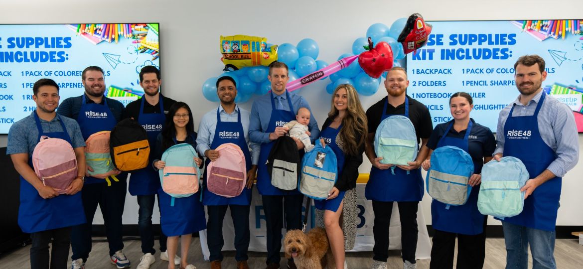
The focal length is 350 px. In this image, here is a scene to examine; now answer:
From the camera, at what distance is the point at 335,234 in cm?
277

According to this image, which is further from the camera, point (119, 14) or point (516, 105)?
point (119, 14)

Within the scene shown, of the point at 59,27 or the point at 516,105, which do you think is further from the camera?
the point at 59,27

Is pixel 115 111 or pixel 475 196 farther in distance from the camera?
pixel 115 111

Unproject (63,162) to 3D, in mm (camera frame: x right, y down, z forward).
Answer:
(-1608, 195, 2496)

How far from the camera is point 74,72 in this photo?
405 centimetres

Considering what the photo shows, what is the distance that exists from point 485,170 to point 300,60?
6.66 feet

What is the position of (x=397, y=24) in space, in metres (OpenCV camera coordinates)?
(1.10, -1.15, 3.70)

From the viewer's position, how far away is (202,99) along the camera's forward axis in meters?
4.20

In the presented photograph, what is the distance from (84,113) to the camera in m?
3.06

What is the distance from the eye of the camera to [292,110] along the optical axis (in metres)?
3.09

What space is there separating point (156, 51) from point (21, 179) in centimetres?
204

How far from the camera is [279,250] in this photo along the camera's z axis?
3.12m

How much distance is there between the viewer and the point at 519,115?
2.39 meters

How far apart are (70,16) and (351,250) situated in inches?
160

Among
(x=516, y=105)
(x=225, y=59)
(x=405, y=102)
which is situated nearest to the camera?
(x=516, y=105)

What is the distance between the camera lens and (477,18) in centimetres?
406

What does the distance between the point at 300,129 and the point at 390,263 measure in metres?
1.66

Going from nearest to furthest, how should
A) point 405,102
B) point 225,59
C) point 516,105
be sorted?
point 516,105, point 405,102, point 225,59

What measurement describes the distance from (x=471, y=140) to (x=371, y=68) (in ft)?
3.93

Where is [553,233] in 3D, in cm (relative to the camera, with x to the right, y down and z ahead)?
(170, 64, 231)

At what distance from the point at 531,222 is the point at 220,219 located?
229cm

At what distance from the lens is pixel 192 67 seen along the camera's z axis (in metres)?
4.17
